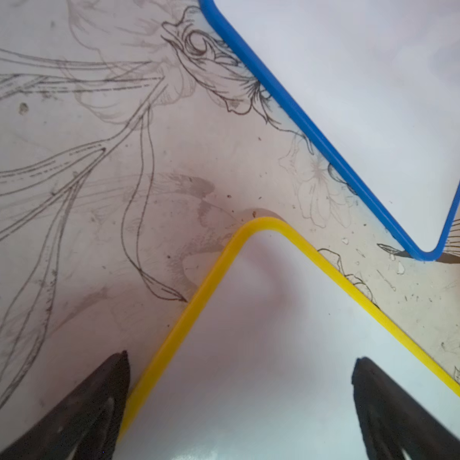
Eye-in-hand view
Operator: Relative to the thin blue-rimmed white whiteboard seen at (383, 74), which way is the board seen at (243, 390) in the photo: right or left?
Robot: left
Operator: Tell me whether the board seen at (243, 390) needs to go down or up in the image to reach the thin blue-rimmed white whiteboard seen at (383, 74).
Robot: up
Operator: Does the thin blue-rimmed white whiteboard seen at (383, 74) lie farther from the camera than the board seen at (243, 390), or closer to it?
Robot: farther
